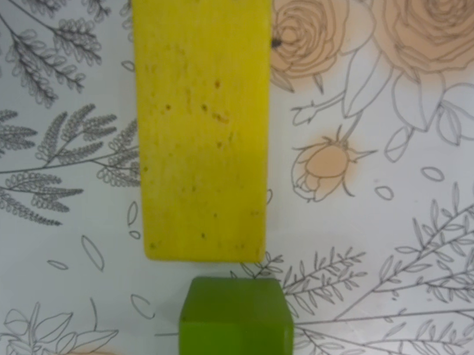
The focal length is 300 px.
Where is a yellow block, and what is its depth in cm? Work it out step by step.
Location: (200, 13)
Endpoints: (137, 115), (268, 115)
Size in pixels = 268 - 137 = 131 px
Actual size ≈ 2.9 cm
Distance from the camera = focal length · actual size / size in pixels = 300 · 2.9 / 131 = 6.6 cm
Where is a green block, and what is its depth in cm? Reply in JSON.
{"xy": [235, 324], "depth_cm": 7.4}
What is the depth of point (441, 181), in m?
0.094
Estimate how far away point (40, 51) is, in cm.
9.1
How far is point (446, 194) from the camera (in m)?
0.095
